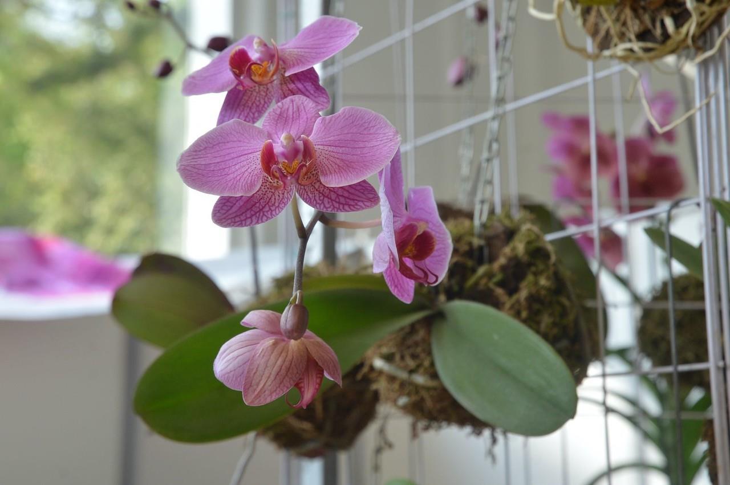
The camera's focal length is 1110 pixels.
Q: what is distance of the orchid petal seen at (435, 227) to the camera
Reply in plain English.
A: Maybe 442 mm.
Q: Measure the width of the hanging planter seen at (500, 286) from the image. Reply in plain English.
A: Roughly 116 mm.
Q: How long is the pink orchid flower seen at (289, 161) in reality? Reply in plain English.
A: Around 78 mm long.
